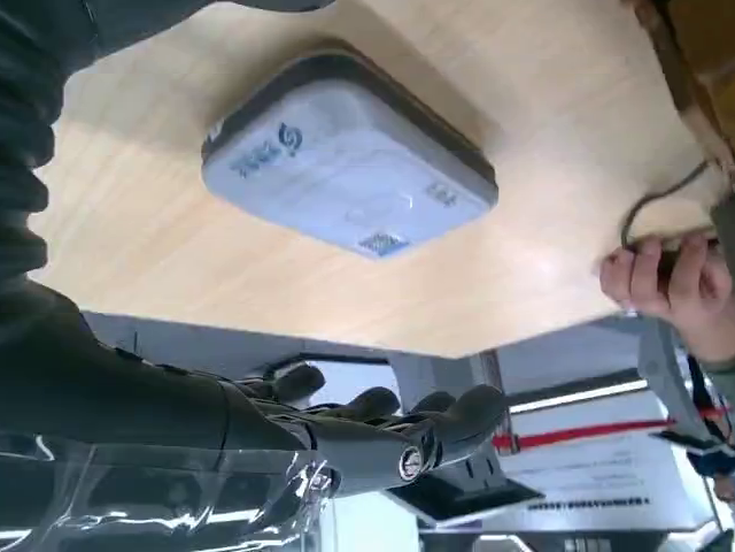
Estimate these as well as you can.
| camera distance difference the surface at 432,508 vs the surface at 724,228 | 0.960 m |
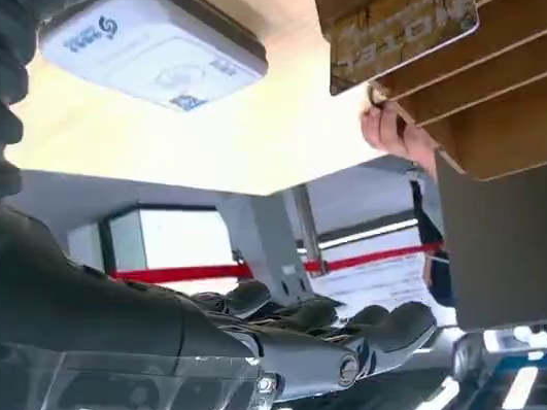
| camera distance difference the surface at 467,91 vs the surface at 334,2 | 0.037 m |
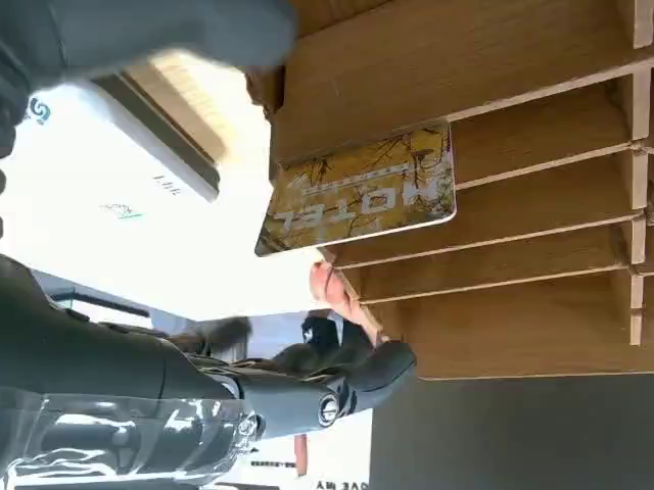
| camera distance difference the surface at 597,307 vs the surface at 578,238 | 0.035 m |
